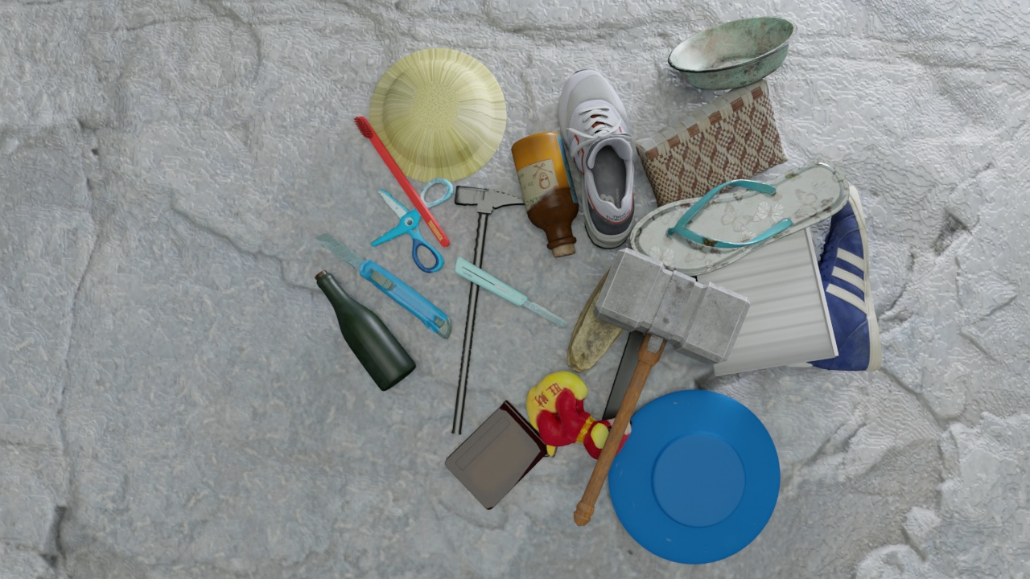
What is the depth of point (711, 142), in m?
0.92
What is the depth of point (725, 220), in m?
0.87
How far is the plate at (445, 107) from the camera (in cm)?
97.5
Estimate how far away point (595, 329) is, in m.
0.93
